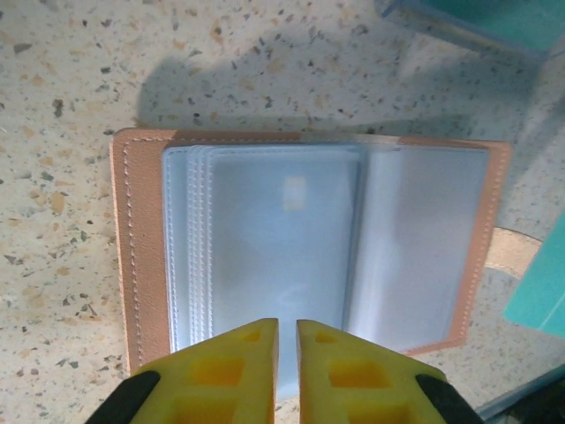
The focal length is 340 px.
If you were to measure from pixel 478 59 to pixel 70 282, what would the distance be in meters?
0.183

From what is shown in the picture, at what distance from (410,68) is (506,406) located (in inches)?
11.56

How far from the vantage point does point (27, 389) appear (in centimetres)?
10.0

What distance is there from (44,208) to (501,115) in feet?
0.654

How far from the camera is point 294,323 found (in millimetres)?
125

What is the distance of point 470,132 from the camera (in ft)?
0.540

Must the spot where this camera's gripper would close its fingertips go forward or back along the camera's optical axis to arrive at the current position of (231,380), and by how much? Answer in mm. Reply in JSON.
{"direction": "back", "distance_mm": 22}

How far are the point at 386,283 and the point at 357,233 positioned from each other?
0.099 ft

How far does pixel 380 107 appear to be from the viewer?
0.135 m

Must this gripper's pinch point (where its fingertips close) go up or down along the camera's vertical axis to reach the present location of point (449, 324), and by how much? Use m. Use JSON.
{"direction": "down", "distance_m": 0.021}

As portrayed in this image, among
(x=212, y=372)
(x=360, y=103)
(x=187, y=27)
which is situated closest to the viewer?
(x=212, y=372)

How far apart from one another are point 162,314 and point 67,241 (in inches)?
1.36

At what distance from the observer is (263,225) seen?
4.27 inches

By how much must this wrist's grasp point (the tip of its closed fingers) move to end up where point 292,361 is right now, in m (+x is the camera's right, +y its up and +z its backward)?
(0.003, -0.023, -0.037)

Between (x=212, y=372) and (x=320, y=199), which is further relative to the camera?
(x=320, y=199)

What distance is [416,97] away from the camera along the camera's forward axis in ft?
0.467

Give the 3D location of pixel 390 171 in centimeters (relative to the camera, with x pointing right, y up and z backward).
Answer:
(4.0, 1.5, -12.6)

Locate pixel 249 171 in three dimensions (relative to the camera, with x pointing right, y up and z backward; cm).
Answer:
(-1.0, 1.2, -10.1)

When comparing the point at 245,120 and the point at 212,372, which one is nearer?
the point at 212,372

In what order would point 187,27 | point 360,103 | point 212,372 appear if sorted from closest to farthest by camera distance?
1. point 212,372
2. point 187,27
3. point 360,103

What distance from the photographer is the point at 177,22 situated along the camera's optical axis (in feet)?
0.307

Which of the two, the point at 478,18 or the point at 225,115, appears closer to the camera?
the point at 225,115

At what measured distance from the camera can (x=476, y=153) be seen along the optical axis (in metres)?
0.143

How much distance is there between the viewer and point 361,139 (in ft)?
0.440

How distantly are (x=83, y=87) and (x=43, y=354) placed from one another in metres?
0.077

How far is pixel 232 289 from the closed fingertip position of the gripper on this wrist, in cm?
2.6

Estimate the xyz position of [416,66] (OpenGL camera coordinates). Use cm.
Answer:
(5.4, 5.8, -13.8)
